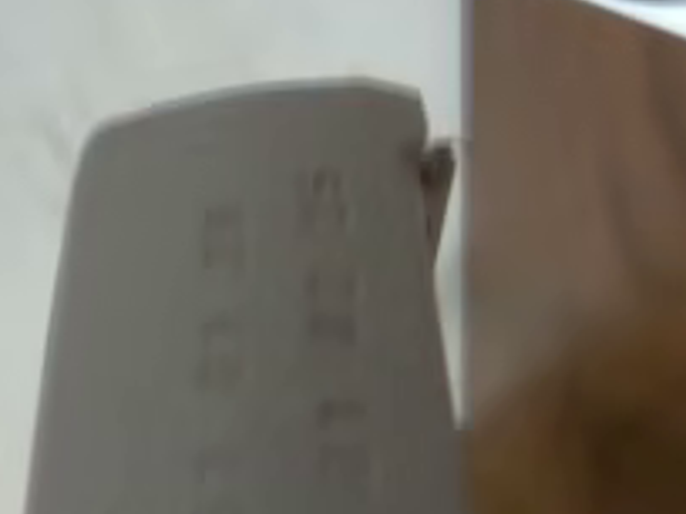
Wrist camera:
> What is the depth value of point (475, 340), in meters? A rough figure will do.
~0.69 meters
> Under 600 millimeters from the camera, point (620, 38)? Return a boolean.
True
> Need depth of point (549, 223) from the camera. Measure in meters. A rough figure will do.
~0.46 meters
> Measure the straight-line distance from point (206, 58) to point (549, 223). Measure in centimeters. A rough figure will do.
~20 centimeters
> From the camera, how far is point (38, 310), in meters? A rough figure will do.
~0.35 meters
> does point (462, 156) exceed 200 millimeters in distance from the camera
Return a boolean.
True
